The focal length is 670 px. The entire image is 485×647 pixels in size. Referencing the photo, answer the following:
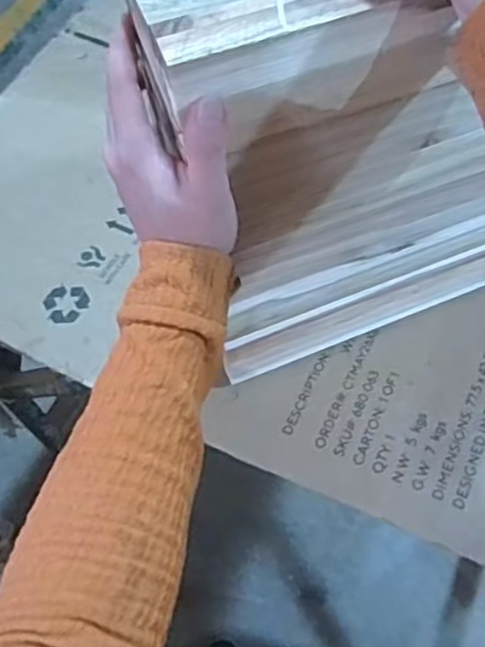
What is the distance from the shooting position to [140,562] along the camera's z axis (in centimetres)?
34.3

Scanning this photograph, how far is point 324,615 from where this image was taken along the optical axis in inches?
51.62

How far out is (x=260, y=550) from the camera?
1369 millimetres

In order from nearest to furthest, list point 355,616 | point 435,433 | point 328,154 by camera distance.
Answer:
1. point 328,154
2. point 435,433
3. point 355,616

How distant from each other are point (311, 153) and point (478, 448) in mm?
349

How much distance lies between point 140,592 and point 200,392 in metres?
0.108

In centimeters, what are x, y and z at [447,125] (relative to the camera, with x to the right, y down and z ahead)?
(13.2, -12.7, 41.1)

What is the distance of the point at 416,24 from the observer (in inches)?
12.89

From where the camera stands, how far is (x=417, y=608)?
1287 mm

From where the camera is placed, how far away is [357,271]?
0.541 metres

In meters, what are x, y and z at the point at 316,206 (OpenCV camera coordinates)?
(0.051, -0.079, 0.443)

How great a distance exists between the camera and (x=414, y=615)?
1.281 metres

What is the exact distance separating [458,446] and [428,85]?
0.357 m

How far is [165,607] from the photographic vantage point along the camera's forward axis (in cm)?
35.4

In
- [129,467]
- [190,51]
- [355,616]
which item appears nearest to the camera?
[190,51]

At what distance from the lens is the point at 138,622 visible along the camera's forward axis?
1.106ft

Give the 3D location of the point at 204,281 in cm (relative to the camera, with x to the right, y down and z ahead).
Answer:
(-2.0, -2.5, 38.3)

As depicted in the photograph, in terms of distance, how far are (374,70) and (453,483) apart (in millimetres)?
389

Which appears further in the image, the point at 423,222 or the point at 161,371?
the point at 423,222

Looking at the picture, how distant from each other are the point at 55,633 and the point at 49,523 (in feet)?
0.163

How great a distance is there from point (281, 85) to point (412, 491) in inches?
15.68

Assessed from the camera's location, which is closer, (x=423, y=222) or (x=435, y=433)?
(x=423, y=222)
